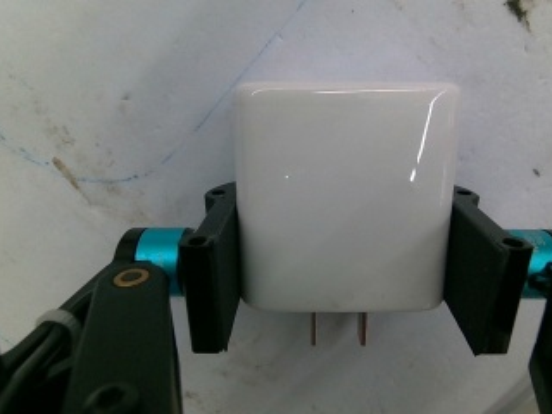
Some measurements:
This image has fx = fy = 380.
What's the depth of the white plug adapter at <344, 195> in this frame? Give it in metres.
0.074

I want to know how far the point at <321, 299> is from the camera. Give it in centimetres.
7.9

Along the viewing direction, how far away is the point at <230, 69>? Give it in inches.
3.8

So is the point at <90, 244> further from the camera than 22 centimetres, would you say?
no

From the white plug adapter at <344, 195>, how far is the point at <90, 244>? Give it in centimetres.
7.8

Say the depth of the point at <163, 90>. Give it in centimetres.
10.0

